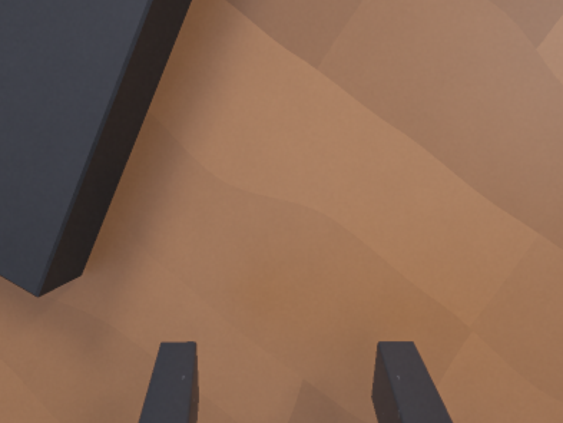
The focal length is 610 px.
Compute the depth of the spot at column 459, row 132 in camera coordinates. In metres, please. About 0.155m
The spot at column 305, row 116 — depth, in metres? About 0.162m
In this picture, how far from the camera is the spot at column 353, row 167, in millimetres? About 161mm
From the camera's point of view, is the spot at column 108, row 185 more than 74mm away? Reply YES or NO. YES
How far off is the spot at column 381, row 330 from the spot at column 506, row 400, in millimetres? About 35mm
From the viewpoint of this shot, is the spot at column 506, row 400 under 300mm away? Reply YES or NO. YES
